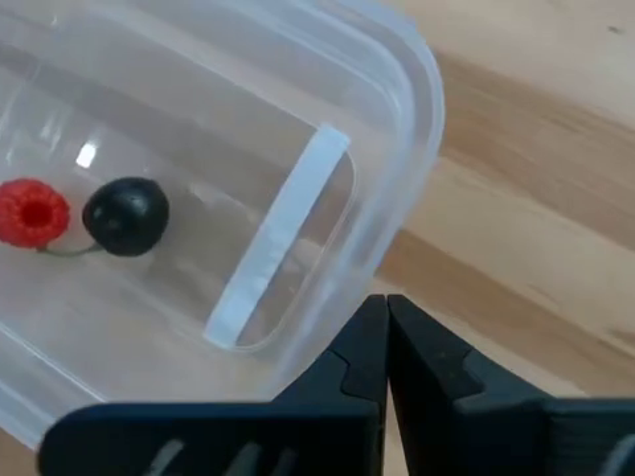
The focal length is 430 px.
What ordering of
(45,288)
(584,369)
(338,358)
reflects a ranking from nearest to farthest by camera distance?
(338,358) < (584,369) < (45,288)

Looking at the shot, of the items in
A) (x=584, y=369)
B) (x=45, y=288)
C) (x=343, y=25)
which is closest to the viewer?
(x=584, y=369)

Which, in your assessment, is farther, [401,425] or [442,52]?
[442,52]

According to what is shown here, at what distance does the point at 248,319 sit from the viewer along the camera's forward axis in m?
0.149

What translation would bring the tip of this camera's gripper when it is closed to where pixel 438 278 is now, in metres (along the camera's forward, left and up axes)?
(0.027, -0.020, 0.006)

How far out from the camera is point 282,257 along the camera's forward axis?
0.147 metres

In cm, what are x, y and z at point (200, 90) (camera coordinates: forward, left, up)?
(15.8, 4.2, 5.3)

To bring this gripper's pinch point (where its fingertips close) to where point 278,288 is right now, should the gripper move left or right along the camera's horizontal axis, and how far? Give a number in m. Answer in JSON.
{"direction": "left", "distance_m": 0.031}

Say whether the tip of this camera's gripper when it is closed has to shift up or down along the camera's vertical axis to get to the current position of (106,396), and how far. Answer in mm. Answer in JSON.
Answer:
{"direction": "down", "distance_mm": 38}

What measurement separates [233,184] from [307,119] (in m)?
0.034

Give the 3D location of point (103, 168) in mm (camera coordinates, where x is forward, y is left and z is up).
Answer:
(167, 80, 26)

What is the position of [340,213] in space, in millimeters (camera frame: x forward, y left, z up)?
(143, -8, 8)

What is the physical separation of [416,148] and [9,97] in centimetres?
16.3

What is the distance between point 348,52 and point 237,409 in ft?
0.444

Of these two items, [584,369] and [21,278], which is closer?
[584,369]

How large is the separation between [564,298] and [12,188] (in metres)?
0.190

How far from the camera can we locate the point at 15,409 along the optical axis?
0.169 m

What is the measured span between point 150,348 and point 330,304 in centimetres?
6.8

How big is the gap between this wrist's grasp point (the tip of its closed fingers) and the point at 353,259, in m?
0.036

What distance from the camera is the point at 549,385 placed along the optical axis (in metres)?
0.125

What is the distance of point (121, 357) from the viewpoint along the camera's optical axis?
0.160 m

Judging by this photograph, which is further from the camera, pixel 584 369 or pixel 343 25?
pixel 343 25

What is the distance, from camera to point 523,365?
0.417ft

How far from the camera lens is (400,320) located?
0.087m

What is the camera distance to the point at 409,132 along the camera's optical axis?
0.140 m

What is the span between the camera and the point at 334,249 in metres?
0.143

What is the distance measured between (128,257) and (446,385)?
0.134 meters
